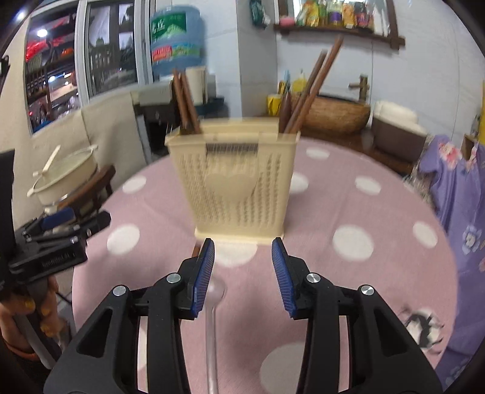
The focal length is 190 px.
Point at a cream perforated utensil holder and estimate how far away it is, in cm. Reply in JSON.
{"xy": [235, 170], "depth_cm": 19.4}
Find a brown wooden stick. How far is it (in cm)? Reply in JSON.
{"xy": [297, 108], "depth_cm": 18.9}
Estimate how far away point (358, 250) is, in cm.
23.2
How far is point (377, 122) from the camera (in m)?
0.483
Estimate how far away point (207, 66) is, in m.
0.803
